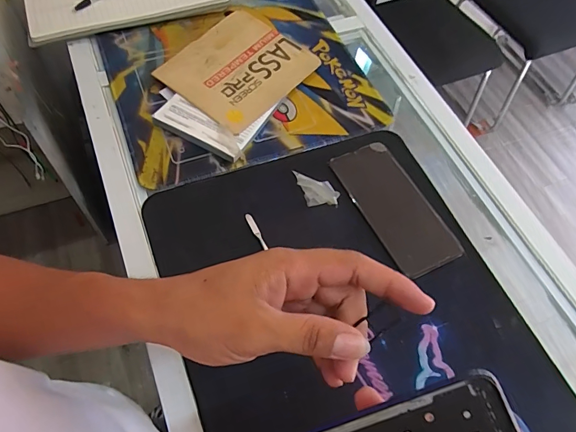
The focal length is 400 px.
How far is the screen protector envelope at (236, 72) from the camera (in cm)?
47.6
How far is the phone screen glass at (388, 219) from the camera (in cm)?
41.0
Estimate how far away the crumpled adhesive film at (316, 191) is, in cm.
39.1
